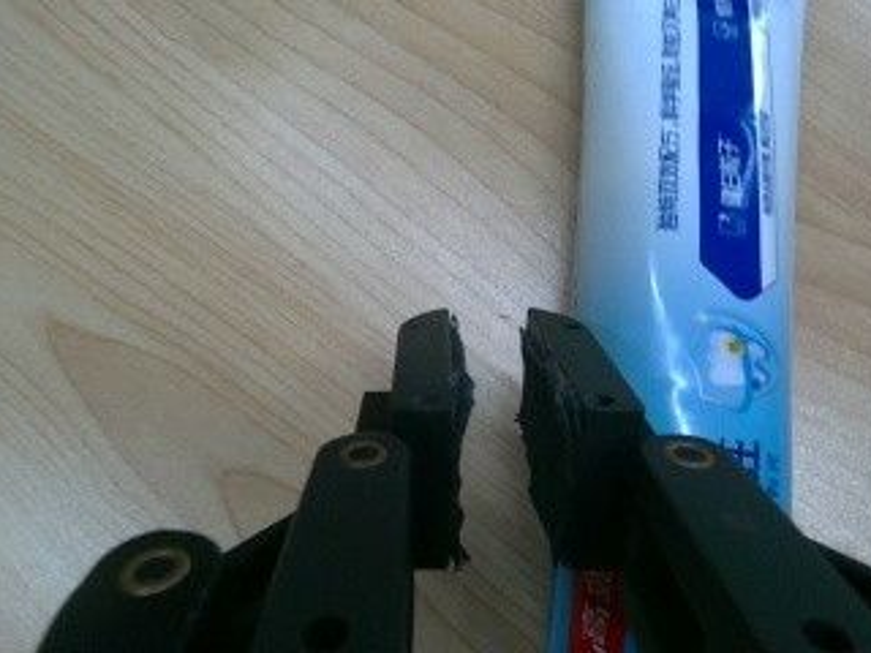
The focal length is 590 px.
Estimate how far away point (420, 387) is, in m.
0.079
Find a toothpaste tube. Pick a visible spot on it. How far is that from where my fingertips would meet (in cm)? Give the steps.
Where the fingertips would meet: at (484, 360), depth ≈ 11.2 cm
Toothpaste tube: at (684, 265), depth ≈ 10.9 cm
Ahead = object depth - fingertip depth = 10.9 - 11.2 = -0.3 cm
Right of the fingertips ≈ 3.7 cm
Down from the fingertips ≈ -1.8 cm
Distance = √(ahead² + right² + down²) = √((-0.3)² + 3.7² + (-1.8)²) = 4.1 cm
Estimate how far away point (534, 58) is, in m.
0.151
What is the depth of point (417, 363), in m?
0.085
